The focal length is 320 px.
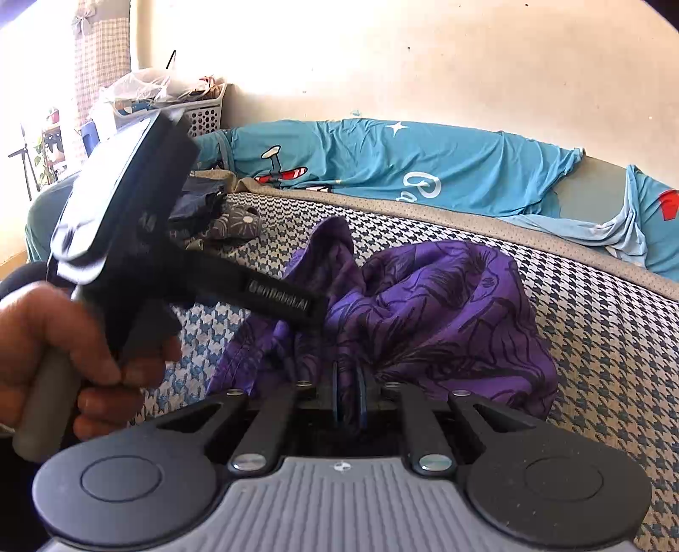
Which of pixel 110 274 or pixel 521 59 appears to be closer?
pixel 110 274

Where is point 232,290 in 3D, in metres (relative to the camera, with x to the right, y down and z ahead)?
(-0.056, -0.002, 0.156)

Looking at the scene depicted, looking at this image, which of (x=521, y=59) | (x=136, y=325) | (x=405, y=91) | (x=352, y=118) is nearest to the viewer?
(x=136, y=325)

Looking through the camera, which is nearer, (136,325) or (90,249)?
(90,249)

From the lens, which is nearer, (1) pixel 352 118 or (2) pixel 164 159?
(2) pixel 164 159

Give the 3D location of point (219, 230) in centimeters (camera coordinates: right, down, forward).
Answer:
(-19.3, -10.2, 46.7)

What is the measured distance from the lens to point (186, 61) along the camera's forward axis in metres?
0.872

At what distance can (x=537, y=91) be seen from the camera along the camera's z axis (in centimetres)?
41.7

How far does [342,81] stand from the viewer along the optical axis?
635 mm

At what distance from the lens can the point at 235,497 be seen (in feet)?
0.150

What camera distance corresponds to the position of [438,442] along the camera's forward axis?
0.206ft

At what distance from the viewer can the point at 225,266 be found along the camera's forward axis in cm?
15.4

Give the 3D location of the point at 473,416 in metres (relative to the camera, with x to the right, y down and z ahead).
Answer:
(0.034, 0.031, 0.073)

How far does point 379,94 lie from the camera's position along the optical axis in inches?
23.80

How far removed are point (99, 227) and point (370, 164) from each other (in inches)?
22.43

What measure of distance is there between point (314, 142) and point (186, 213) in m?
0.354

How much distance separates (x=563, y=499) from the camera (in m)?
0.038

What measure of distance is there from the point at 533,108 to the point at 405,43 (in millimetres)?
300

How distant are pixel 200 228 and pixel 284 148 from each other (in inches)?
14.28

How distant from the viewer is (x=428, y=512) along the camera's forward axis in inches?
1.69

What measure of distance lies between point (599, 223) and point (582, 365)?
0.984 ft

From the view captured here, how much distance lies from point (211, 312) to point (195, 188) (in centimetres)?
29.1

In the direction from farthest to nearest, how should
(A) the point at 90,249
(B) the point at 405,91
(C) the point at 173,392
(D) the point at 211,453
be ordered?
(B) the point at 405,91 → (C) the point at 173,392 → (A) the point at 90,249 → (D) the point at 211,453
